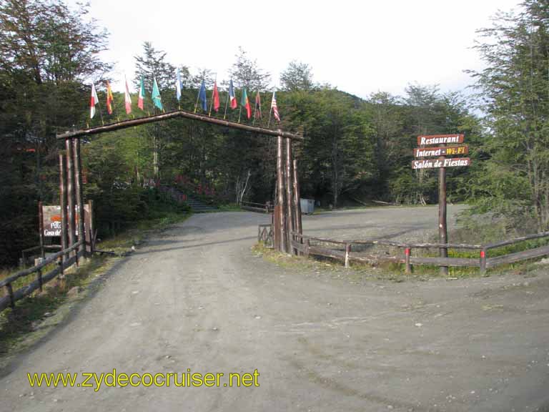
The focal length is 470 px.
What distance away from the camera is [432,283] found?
446 inches

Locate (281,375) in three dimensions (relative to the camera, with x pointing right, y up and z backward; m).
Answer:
(0.09, -2.13, -5.96)

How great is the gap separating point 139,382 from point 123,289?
6737 mm

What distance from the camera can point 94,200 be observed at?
90.0 ft

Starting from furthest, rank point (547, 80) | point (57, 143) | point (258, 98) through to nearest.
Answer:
point (57, 143)
point (258, 98)
point (547, 80)

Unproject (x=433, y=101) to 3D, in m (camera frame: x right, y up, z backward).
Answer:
(21.78, 14.34, -64.94)

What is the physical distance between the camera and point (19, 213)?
24.8 metres

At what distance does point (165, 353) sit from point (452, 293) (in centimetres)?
609

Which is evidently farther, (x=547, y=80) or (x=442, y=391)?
(x=547, y=80)

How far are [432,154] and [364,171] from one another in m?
41.3

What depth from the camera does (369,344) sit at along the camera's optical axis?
6938mm

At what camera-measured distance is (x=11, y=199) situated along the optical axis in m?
24.3

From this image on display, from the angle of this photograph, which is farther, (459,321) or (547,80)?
(547,80)

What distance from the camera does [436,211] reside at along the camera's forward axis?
123 ft

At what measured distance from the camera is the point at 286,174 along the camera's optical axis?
17547 millimetres

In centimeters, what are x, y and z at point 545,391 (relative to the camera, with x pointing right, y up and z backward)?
(275, -188, -480)

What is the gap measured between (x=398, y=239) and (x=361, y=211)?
63.3 ft

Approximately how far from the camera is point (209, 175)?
4794cm

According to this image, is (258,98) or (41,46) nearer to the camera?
(258,98)

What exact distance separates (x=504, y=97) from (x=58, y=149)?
20.3 metres

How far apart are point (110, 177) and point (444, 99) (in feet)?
165

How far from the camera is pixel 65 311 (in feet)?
33.9

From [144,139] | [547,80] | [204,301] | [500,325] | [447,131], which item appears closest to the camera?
[500,325]
